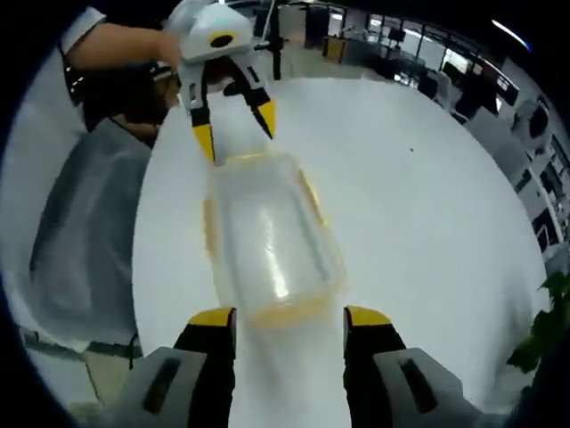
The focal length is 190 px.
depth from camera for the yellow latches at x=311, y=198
27.3 cm

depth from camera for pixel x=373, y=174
30.2 cm

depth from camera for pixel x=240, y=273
21.7 cm

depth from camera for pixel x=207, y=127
18.3 cm

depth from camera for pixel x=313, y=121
38.7 cm

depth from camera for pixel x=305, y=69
272.4 cm

